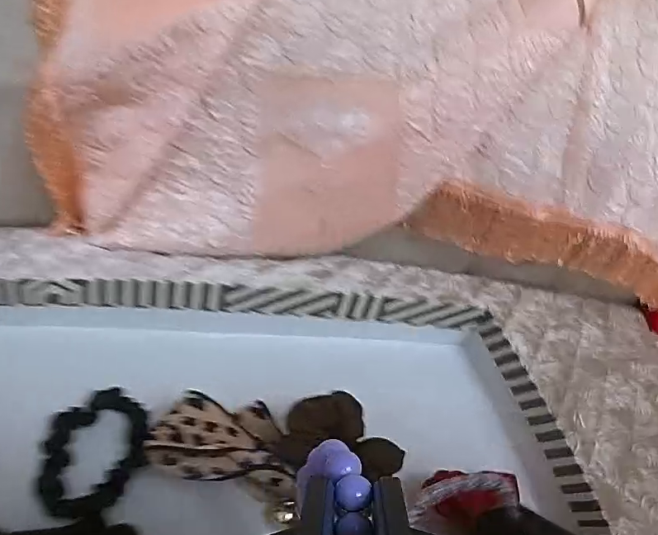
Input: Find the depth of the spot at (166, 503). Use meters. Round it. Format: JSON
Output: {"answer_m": 0.20}
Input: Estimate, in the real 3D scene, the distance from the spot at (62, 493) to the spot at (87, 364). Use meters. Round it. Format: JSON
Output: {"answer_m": 0.08}
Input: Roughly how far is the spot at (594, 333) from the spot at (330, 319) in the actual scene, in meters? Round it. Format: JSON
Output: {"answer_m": 0.28}
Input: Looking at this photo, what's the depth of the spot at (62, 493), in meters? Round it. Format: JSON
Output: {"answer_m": 0.19}
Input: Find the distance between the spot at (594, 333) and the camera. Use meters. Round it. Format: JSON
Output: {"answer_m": 0.44}
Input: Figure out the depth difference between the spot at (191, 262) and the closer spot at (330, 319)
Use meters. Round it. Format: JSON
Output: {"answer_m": 0.05}
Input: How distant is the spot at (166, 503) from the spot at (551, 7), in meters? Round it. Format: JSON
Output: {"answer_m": 0.43}
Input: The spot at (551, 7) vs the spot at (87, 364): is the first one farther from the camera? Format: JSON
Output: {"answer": true}
